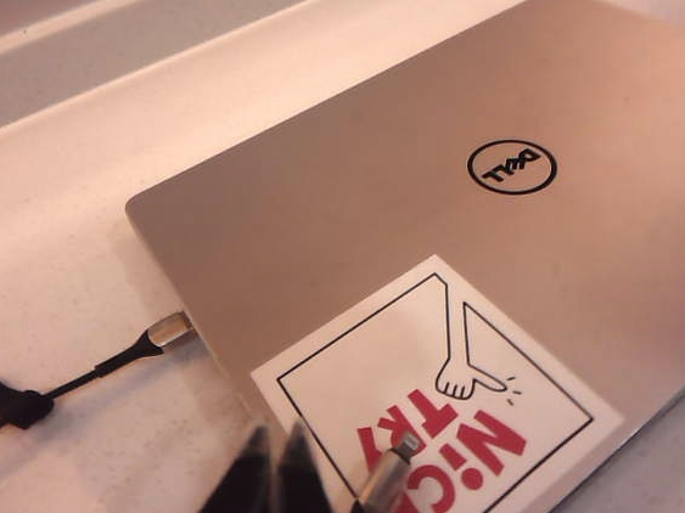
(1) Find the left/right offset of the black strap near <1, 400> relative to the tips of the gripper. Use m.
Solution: left 0.129
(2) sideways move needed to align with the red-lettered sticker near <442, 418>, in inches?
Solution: right 1.8
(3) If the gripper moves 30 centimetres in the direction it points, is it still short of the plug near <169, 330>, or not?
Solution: no
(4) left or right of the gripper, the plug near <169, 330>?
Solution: left
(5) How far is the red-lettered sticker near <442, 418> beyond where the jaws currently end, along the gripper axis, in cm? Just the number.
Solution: 6.6
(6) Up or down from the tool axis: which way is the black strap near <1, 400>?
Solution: down
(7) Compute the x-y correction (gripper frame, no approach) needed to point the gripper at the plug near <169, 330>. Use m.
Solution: left 0.060, then down 0.074
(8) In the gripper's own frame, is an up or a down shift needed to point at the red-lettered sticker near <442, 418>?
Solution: down
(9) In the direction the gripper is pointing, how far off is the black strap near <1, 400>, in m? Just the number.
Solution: 0.102
